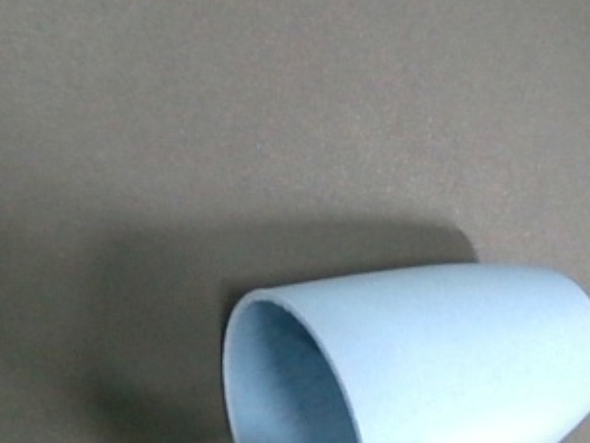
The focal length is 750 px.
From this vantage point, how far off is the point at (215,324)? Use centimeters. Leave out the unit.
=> 22.4
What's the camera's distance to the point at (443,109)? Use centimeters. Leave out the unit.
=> 23.8
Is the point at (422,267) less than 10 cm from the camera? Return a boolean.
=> false
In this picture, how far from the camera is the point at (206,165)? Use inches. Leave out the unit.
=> 8.2
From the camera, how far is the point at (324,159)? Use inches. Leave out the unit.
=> 8.8
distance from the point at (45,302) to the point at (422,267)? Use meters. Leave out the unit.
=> 0.112
